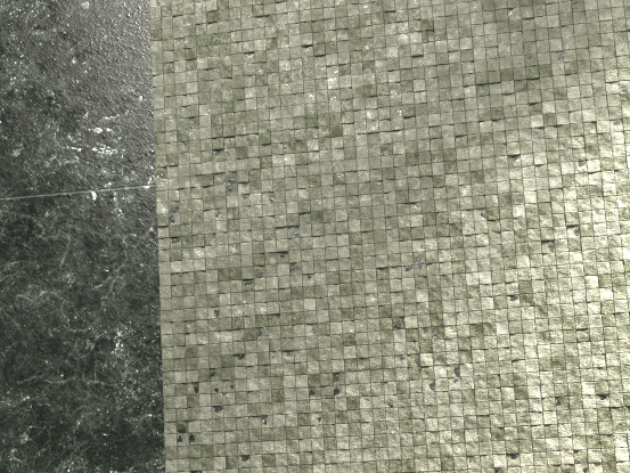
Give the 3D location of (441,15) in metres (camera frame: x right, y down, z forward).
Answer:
(0.21, -0.36, 1.65)

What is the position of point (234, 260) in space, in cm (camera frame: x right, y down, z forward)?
(-13, 4, 166)

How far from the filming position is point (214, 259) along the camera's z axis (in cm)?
167

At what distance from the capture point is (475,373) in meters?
1.55

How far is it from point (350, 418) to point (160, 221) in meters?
0.46

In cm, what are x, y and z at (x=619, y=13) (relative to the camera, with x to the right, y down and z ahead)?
(49, -36, 159)

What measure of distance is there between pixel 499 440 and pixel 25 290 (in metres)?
0.84

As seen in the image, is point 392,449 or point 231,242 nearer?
point 392,449

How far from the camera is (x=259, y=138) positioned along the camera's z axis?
5.53 ft

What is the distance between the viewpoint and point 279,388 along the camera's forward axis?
1610mm

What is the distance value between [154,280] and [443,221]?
50 cm

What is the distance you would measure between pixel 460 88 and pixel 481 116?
0.19ft

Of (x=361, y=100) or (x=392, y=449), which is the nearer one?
(x=392, y=449)

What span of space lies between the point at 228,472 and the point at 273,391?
0.15m

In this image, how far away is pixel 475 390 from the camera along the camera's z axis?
1.54 m

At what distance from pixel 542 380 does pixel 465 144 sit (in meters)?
0.40

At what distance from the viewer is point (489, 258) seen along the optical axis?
5.16 ft

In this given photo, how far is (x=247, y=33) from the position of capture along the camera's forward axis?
67.8 inches

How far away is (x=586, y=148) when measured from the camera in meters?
1.57

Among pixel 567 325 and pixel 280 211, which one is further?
pixel 280 211

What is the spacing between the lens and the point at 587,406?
150cm
